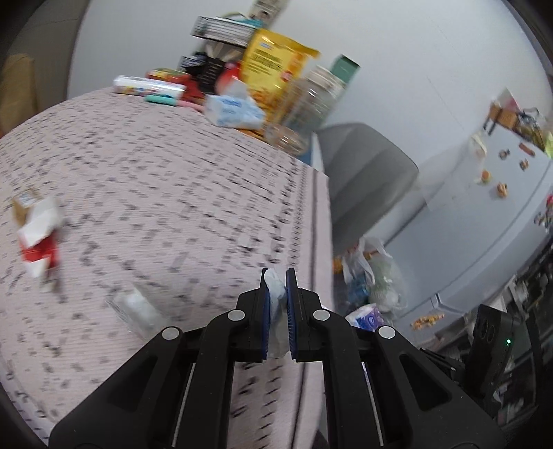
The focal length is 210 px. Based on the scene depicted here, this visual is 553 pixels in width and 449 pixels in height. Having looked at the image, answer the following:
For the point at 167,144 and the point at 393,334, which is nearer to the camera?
the point at 393,334

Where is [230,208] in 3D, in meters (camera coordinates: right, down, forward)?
(-0.061, -0.017, 0.276)

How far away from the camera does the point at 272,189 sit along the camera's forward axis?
355 millimetres

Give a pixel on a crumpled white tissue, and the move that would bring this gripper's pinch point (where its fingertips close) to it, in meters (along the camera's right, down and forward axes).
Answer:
[274,293], offset (0.000, 0.004, -0.022)

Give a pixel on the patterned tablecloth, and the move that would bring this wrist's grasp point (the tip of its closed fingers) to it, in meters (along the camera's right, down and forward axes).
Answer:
(173,190), offset (-0.132, -0.075, 0.119)

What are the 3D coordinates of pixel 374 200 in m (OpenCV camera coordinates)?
(0.317, -0.068, 0.636)

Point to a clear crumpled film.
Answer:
(137, 311)

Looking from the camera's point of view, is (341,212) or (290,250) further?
(341,212)

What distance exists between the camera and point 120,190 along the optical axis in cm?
20.5

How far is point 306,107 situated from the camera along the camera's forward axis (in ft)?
1.424

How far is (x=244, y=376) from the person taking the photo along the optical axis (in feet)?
0.466

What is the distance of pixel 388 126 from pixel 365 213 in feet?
1.626

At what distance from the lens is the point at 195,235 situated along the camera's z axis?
0.221m

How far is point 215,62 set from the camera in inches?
23.65

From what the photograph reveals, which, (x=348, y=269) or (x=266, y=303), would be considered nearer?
(x=266, y=303)

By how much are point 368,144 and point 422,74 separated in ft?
1.568

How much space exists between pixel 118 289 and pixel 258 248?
0.162 m

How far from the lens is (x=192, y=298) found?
0.564 ft

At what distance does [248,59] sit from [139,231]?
0.583 metres

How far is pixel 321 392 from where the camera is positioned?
15.5 centimetres
